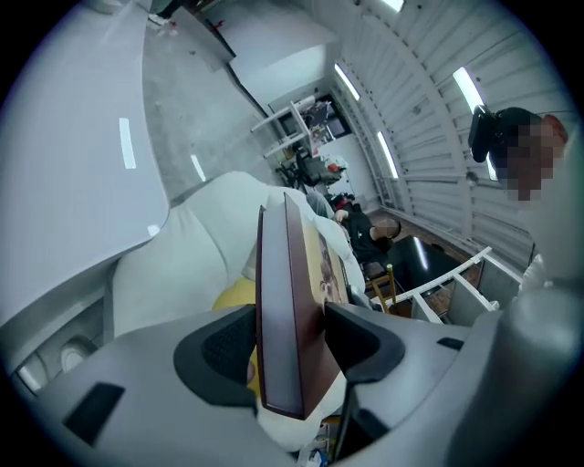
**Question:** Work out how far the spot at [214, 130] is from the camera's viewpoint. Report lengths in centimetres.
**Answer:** 92.8 centimetres

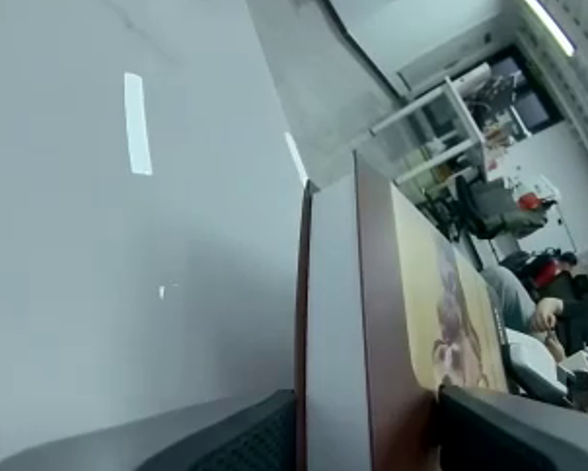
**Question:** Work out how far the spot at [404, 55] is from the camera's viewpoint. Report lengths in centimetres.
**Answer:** 413.5 centimetres

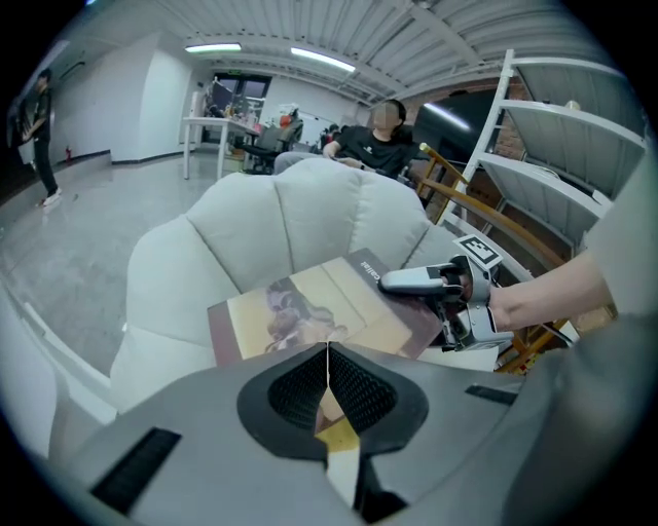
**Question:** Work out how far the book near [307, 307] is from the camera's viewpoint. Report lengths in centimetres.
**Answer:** 17.1 centimetres

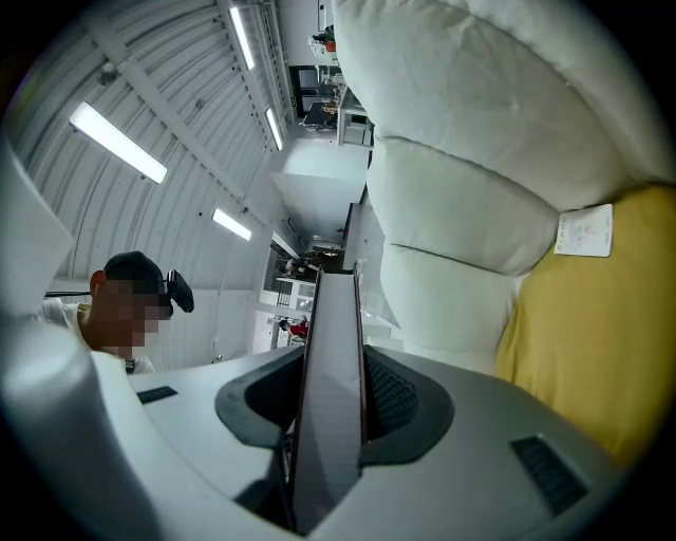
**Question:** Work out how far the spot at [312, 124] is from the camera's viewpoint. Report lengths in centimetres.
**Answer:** 169.1 centimetres

